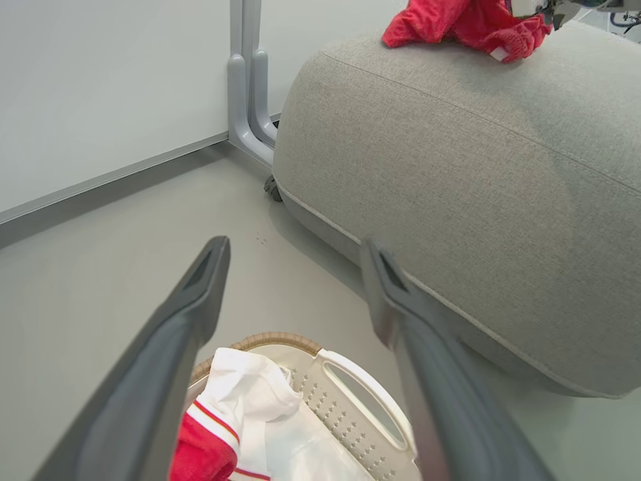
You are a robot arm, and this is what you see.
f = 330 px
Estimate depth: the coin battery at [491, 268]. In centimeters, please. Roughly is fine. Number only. Not found.
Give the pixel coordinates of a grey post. [240, 86]
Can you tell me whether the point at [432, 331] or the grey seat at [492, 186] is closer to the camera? point at [432, 331]
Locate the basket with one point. [364, 407]
